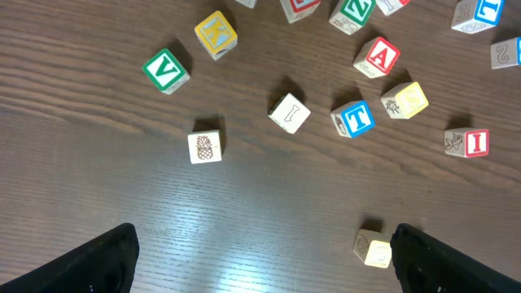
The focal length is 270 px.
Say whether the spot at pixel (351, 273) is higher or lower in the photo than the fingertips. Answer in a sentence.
In the photo, the spot at pixel (351, 273) appears lower than the fingertips.
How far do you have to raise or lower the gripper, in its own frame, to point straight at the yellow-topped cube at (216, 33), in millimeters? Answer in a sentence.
The up/down offset of the yellow-topped cube at (216, 33) from the tool axis, in the gripper frame, is 58 millimeters up.
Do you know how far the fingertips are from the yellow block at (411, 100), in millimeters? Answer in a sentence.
Distance from the claw tips to the yellow block at (411, 100) is estimated at 259 millimeters.
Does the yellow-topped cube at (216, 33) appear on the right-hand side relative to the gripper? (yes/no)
no
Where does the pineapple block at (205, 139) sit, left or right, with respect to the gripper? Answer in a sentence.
Aligning the TCP with the pineapple block at (205, 139) requires a shift to the left.
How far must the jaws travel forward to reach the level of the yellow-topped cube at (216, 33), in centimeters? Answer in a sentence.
To be level with the yellow-topped cube at (216, 33), the gripper must still advance 20.0 centimeters.
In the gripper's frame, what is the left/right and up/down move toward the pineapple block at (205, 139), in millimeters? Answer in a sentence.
The alignment correction needed for the pineapple block at (205, 139) in the gripper's frame is 55 millimeters left and 36 millimeters down.
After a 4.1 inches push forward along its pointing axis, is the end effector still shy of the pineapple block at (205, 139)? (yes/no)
yes
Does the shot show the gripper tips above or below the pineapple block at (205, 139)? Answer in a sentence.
The gripper tips appear below the pineapple block at (205, 139) in the shot.
